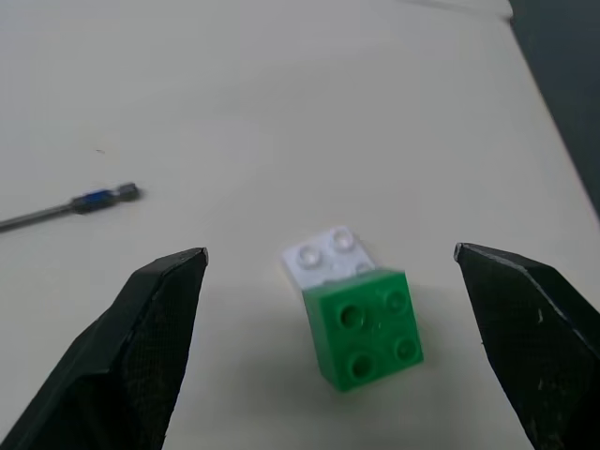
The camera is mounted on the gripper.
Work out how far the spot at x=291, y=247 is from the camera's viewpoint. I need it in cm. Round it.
16 centimeters
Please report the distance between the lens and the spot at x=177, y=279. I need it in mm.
80 millimeters
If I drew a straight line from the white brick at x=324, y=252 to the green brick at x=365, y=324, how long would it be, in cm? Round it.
5 centimeters
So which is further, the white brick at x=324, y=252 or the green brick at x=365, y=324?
the white brick
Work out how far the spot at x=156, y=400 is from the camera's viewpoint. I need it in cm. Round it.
7 centimeters
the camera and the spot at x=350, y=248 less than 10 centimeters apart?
no
